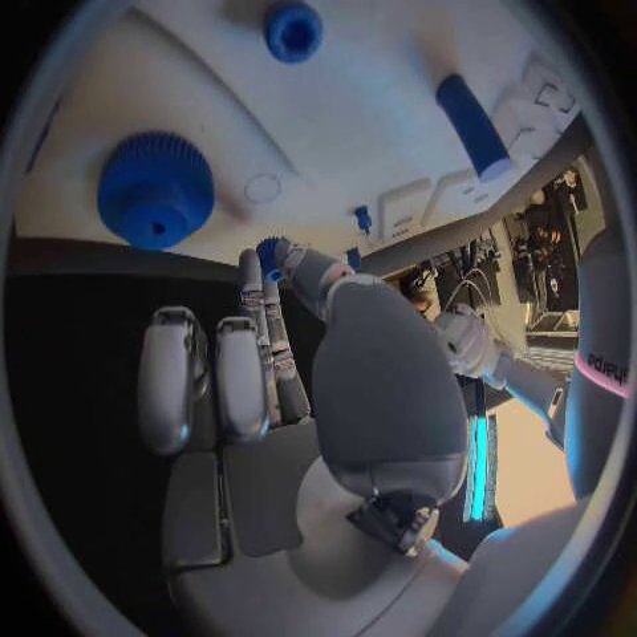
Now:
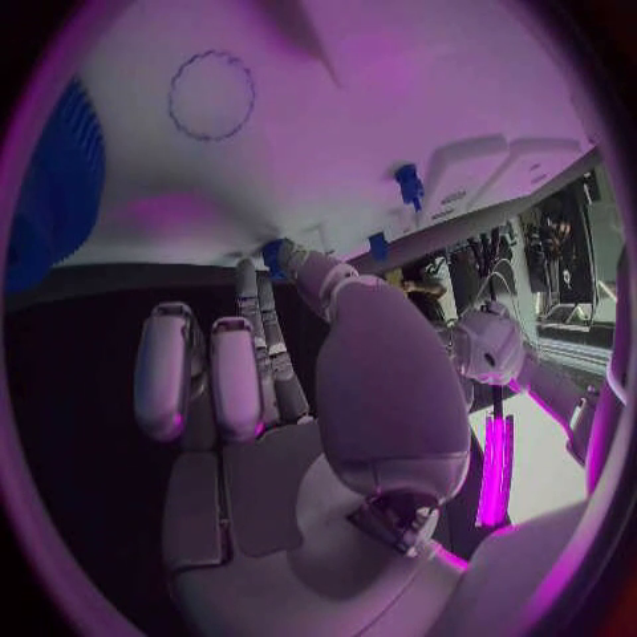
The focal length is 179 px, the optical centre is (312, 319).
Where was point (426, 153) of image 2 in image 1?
[374, 197]
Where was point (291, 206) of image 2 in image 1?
[290, 232]
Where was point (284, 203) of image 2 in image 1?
[286, 231]
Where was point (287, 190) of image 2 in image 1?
[288, 224]
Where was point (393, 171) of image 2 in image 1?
[352, 210]
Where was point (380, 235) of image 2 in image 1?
[354, 250]
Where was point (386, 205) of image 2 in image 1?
[353, 229]
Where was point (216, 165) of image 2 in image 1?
[256, 212]
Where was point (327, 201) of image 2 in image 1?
[311, 229]
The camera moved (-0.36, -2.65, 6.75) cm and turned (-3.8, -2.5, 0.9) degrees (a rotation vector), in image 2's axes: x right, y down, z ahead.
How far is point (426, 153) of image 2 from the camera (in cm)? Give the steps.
Match in image 1: (374, 197)
Lens distortion: too large to triangulate
Depth ~ 7.2 cm
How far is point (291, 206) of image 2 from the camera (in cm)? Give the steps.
Match in image 1: (290, 232)
Lens distortion: too large to triangulate
Depth ~ 9.4 cm
